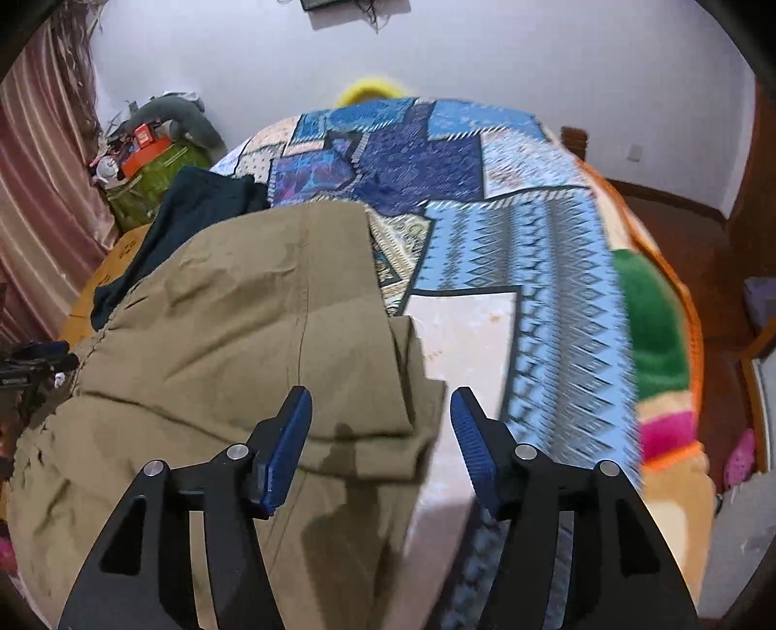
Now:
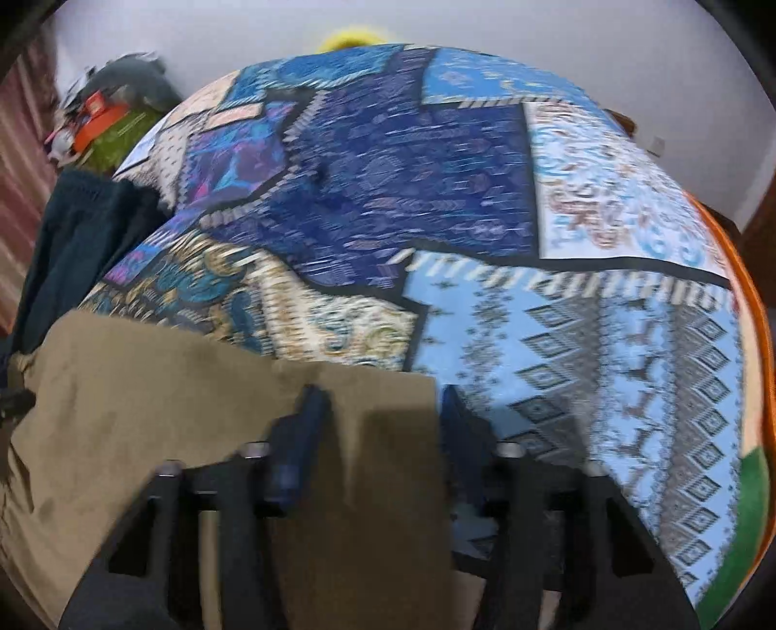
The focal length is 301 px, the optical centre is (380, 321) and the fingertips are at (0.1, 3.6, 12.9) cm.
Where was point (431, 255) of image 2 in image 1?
[436, 202]
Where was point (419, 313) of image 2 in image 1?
[432, 220]
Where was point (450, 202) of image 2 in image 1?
[443, 185]
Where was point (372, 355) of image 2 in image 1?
[412, 233]
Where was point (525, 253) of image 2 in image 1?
[477, 198]
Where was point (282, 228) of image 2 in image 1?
[364, 198]
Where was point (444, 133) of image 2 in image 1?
[439, 155]
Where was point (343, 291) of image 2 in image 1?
[397, 215]
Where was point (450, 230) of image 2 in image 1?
[444, 194]
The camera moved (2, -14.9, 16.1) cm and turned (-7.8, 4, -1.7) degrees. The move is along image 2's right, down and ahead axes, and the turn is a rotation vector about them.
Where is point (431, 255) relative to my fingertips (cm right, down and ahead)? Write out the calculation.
Same point in image 1: (436, 202)
Lens distortion: too large to triangulate
Depth ≈ 15.9 cm
Right of the camera ≈ 2.8 cm
Down from the camera ≈ -3.6 cm
From the fingertips = (right, down, depth) − fingertips = (2.8, -3.6, 15.9) − (0.1, 3.6, 12.9) = (2.7, -7.2, 3.0) cm
Between the fingers? no
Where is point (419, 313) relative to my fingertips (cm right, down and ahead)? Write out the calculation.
Same point in image 1: (432, 220)
Lens distortion: too large to triangulate
Depth ≈ 14.5 cm
Right of the camera = (x − centre x) × depth / focal length = (419 − 380) × 14.5 / 301 = 1.9 cm
Down from the camera = (y − centre y) × depth / focal length = (313 − 321) × 14.5 / 301 = -0.4 cm
From the fingertips = (right, down, depth) − fingertips = (1.9, -0.4, 14.5) − (0.1, 3.6, 12.9) = (1.8, -4.0, 1.6) cm
Between the fingers? no
